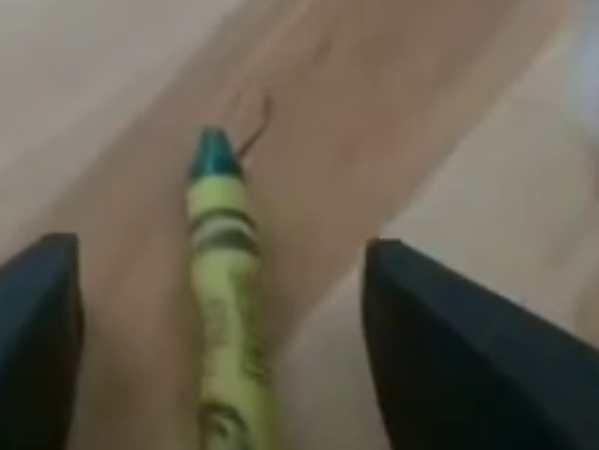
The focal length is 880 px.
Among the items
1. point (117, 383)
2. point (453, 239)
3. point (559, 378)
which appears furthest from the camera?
point (453, 239)

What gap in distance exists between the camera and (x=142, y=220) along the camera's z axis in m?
0.116

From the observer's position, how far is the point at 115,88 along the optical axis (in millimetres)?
128

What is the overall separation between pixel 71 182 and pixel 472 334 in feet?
0.194

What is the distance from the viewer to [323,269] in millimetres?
118

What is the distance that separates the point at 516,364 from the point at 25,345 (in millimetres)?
43

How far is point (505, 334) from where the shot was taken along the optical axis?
0.275 feet

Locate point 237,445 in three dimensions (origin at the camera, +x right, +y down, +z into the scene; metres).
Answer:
(-0.007, 0.023, 0.096)

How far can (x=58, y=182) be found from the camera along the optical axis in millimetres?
117

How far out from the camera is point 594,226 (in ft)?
0.430

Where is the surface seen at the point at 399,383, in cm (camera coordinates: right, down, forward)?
(1.0, 1.6, 9.8)

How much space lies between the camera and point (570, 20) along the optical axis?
155 mm

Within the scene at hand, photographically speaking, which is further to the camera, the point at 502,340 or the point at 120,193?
the point at 120,193

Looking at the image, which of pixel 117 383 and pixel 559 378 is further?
pixel 117 383

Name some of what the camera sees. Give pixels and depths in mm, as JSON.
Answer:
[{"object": "yellow-green crayon", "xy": [218, 207], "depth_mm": 111}]

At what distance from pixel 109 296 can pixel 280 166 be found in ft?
0.105

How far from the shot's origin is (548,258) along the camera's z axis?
0.127 meters
